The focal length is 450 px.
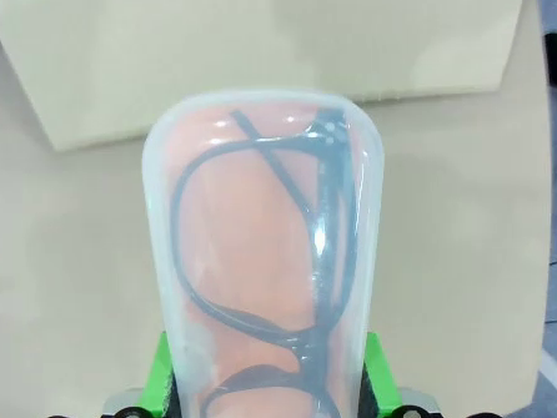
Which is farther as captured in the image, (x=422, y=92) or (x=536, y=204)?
(x=536, y=204)

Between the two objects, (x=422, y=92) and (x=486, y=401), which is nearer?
(x=422, y=92)

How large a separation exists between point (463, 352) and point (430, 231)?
134mm

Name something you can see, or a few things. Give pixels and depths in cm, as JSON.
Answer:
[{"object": "pale pink case", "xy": [265, 247], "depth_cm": 11.2}]

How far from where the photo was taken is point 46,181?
33.7cm

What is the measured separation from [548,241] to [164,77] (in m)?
0.36

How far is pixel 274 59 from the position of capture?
10.96 inches

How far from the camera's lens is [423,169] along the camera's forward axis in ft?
1.15

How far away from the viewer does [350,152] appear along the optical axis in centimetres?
10.8

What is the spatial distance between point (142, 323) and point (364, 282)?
0.30 meters

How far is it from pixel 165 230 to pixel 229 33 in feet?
0.61

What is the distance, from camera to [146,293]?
1.192ft

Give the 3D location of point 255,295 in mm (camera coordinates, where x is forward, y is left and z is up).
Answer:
(114, 6, -22)

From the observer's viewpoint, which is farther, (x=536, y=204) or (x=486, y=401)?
(x=486, y=401)

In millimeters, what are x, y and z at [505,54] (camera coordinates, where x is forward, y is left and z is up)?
(287, -163, 116)

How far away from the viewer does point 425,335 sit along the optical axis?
387 millimetres

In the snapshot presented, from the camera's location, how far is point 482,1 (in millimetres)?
253

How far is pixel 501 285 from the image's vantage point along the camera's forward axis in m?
0.38
